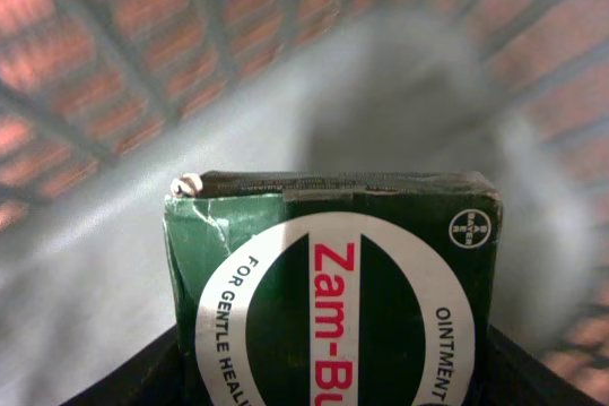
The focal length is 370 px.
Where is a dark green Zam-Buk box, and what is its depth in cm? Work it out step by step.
Location: (330, 265)
Opposite edges: (174, 288), (490, 288)
Size in pixels = 490 - 174 = 316 px
True size ~ 6.0 cm
Depth = focal length * true size / size in pixels = 370 * 6.0 / 316 = 7.0 cm
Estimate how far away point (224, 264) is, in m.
0.068
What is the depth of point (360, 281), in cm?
6.9
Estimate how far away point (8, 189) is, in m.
0.153
